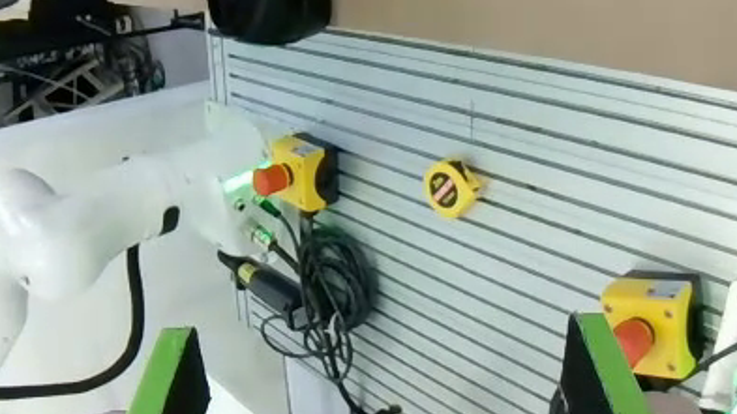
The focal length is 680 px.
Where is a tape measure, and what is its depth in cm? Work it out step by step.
Pixel: (451, 184)
Endpoints: (430, 169), (469, 207)
Size in the image = sqrt((469 - 430)^2 + (207 - 169)^2) = 54 px
Actual size ≈ 5.8 cm
Distance = focal length * actual size / size in the image = 680 * 5.8 / 54 = 73.0 cm
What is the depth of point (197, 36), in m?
2.85
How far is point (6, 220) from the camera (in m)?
0.72
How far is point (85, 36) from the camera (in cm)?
271.1
